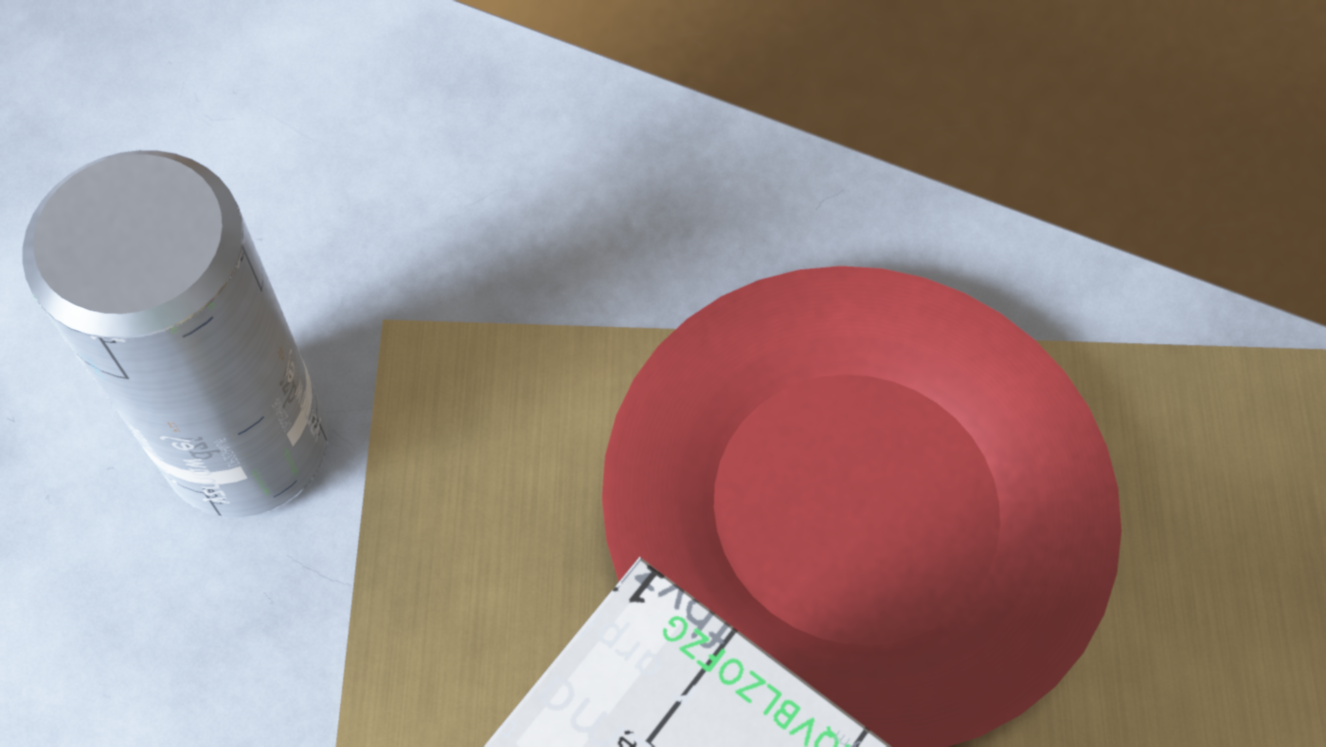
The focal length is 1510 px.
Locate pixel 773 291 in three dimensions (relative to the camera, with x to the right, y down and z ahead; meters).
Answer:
(0.037, -0.027, 0.502)

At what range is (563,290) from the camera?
20.32 inches

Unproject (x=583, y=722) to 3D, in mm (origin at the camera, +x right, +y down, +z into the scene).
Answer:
(-15, 66, 284)

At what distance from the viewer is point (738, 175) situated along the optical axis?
1.766 ft

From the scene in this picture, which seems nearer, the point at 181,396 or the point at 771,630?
the point at 181,396

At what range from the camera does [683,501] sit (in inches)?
18.69

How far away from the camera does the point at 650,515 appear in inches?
18.47

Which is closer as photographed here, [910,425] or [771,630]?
[771,630]

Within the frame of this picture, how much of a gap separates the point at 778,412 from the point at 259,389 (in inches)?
6.65

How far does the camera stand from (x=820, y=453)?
489 millimetres

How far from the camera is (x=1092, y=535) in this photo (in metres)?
0.47

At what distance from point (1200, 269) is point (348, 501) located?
3.468 feet

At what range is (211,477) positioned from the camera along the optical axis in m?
0.44

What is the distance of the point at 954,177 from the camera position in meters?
1.39

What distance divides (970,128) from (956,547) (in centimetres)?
99.5

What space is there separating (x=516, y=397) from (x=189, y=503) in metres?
0.11

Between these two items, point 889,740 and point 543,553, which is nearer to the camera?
point 889,740
